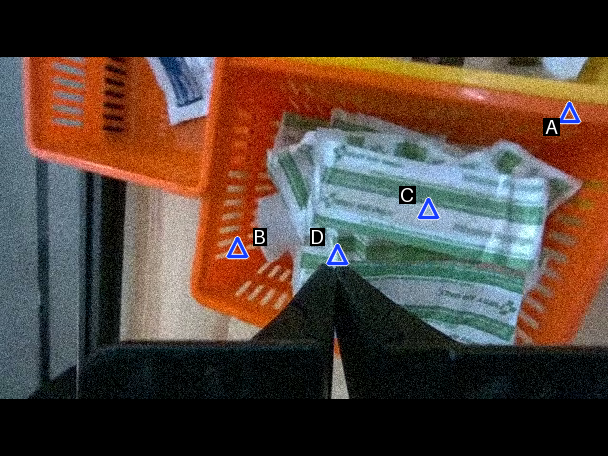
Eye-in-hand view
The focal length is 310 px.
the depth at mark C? 12.0cm.
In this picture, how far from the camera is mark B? 16.5cm.
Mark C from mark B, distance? 9.7cm.
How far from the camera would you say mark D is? 12.7cm.
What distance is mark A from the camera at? 9.8cm.
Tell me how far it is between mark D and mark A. 9.1cm.
